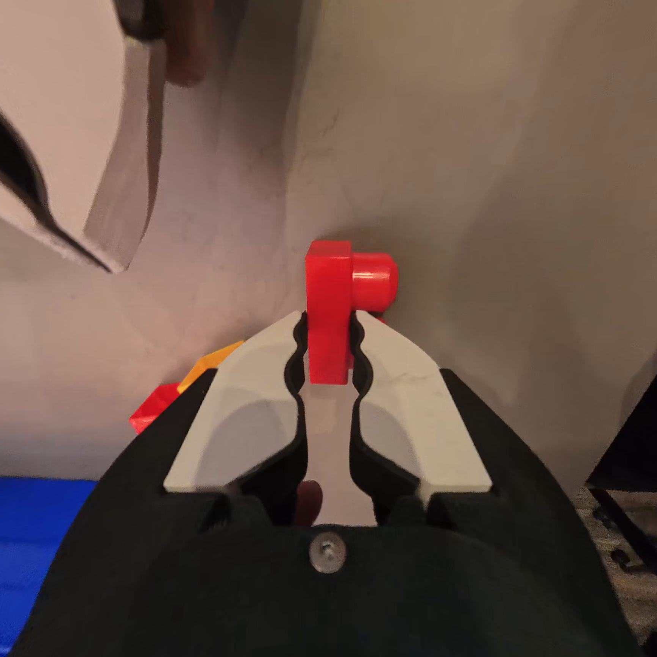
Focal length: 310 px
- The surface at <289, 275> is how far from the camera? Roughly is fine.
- roughly 16 cm
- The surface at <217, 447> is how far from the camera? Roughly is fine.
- roughly 7 cm
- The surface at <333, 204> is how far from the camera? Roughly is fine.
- roughly 14 cm
